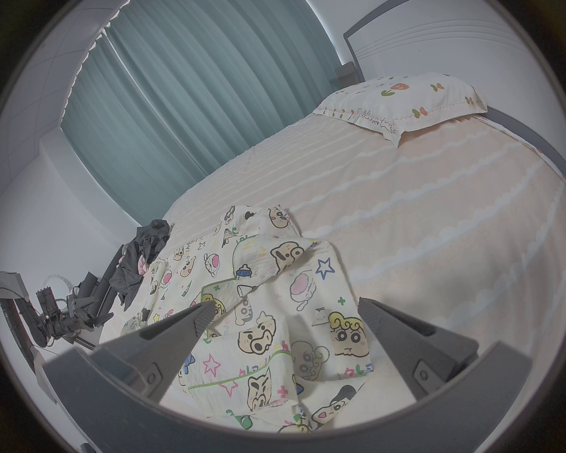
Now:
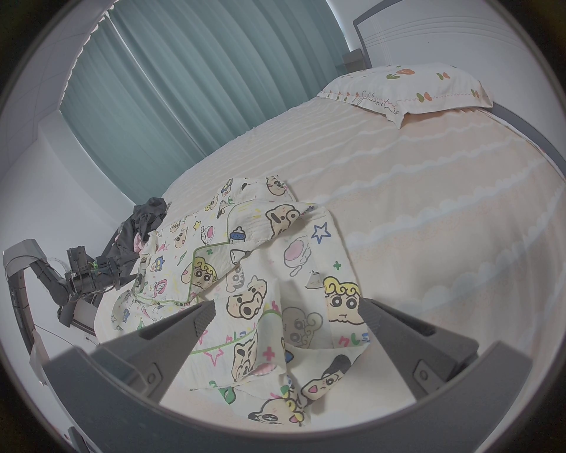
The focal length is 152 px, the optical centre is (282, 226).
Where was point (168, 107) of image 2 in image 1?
[168, 127]
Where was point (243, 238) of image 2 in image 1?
[249, 274]
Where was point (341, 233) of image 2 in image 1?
[344, 268]
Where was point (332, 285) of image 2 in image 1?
[338, 320]
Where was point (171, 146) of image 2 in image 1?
[171, 166]
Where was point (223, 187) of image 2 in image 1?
[226, 214]
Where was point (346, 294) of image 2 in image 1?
[350, 328]
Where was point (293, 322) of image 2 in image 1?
[302, 355]
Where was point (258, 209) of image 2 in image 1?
[263, 247]
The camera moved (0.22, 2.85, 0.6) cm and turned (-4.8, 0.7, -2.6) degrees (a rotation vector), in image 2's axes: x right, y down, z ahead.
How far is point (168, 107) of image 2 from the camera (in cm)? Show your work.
In image 1: (168, 127)
Lens distortion: too large to triangulate
Estimated depth ≈ 101.3 cm
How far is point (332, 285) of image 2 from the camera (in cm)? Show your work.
In image 1: (338, 320)
Lens distortion: too large to triangulate
Estimated depth ≈ 13.1 cm
